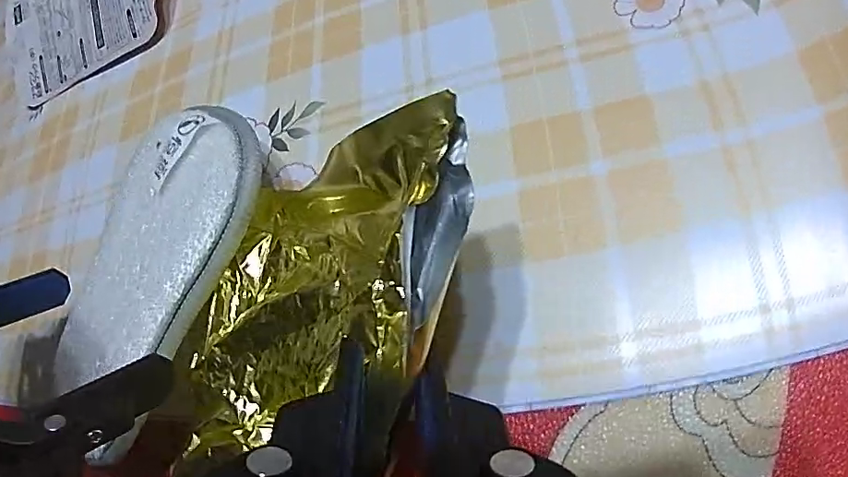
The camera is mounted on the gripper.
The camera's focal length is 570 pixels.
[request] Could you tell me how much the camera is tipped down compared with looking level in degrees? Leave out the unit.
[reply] 61
